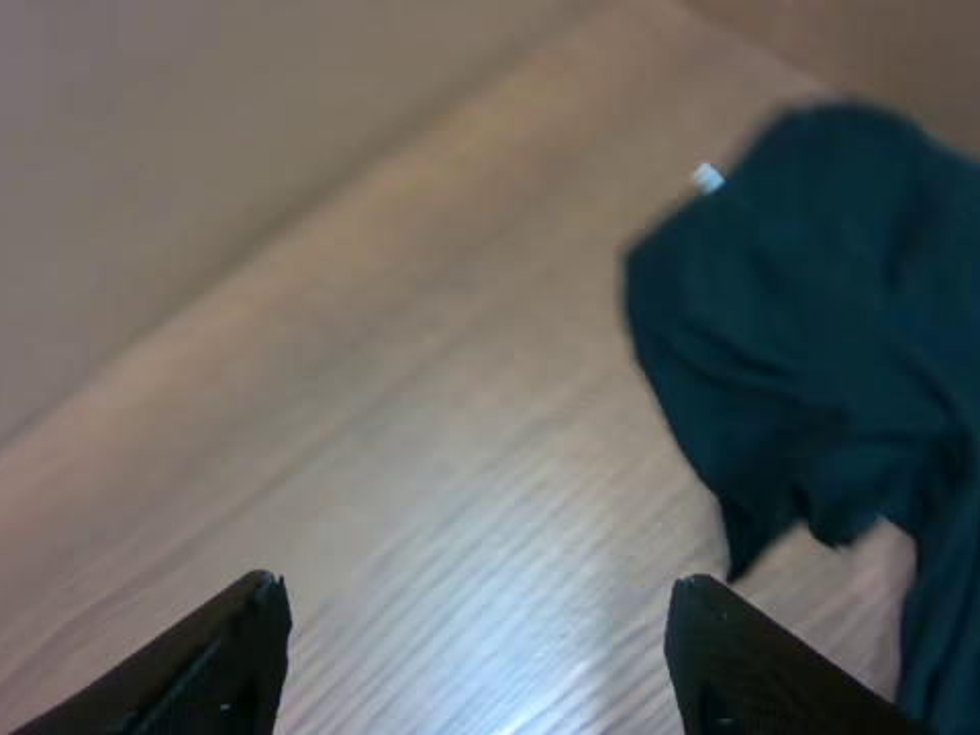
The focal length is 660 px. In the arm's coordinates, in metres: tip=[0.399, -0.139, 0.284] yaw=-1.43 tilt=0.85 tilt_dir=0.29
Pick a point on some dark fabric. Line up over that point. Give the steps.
Dark fabric: at (883, 303)
Spot straight below the gripper: (565, 639)
Gap right in the picture ≈ 0.203 m
Gap up in the picture ≈ 0.192 m
Picture right, in the arm's axes = (cos(yaw), sin(yaw)) = (cos(-1.43), sin(-1.43)) = (0.140, -0.990)
Picture up, in the arm's axes = (-sin(yaw), cos(yaw)) = (0.990, 0.140)
Move = gap right × picture right + gap up × picture up = 0.203 × (0.140, -0.990) + 0.192 × (0.990, 0.140) = (0.218, -0.174) m
Goal = tip + move = (0.399, -0.139) + (0.218, -0.174) = (0.617, -0.313) m
Length of the move = √(0.218² + (-0.174)²) = 0.279 m
Lined up before the move (within 0.02 m)? 0.279 ≥ 0.02, so no
